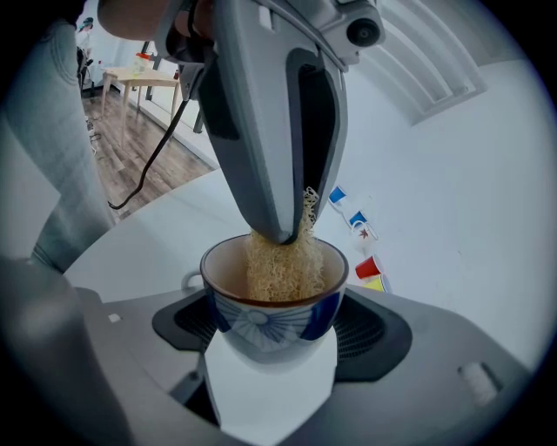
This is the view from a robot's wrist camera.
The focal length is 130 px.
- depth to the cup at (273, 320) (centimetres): 5
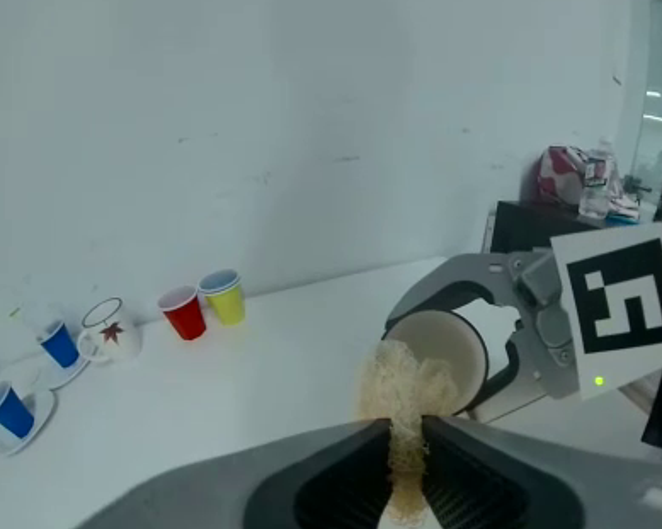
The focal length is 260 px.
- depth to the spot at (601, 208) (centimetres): 40
